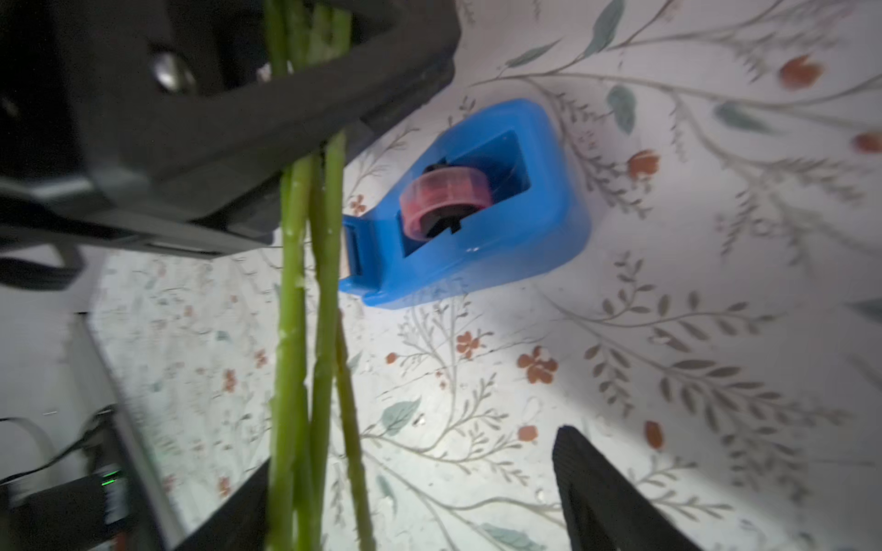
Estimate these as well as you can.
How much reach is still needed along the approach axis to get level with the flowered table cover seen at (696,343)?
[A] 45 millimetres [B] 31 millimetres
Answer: [B]
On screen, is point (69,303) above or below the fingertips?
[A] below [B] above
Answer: [B]
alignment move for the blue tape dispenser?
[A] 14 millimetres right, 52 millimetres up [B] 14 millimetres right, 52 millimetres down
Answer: [A]
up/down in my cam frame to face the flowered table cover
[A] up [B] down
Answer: [A]
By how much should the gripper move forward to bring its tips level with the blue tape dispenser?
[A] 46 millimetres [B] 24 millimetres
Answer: [A]
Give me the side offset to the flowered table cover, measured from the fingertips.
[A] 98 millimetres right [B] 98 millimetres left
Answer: [A]
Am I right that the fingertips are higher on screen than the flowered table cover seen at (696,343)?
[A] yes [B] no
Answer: [B]
